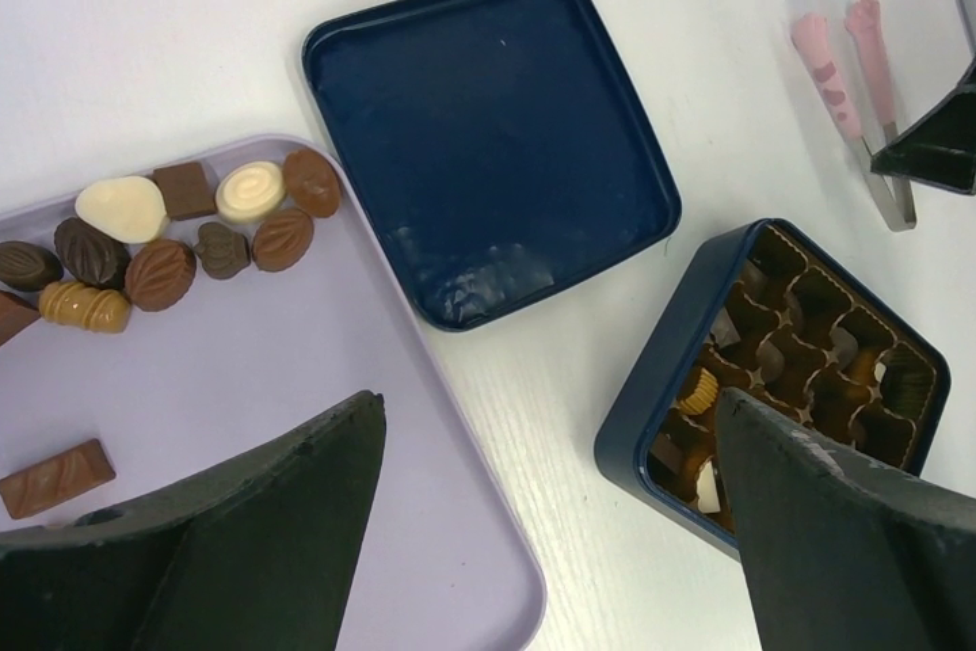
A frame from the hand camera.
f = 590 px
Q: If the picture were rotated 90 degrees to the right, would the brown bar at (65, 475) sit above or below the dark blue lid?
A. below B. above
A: B. above
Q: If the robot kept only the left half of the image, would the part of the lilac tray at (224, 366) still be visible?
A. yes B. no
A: A. yes
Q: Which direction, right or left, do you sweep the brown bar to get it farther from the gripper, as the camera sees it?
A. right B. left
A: B. left
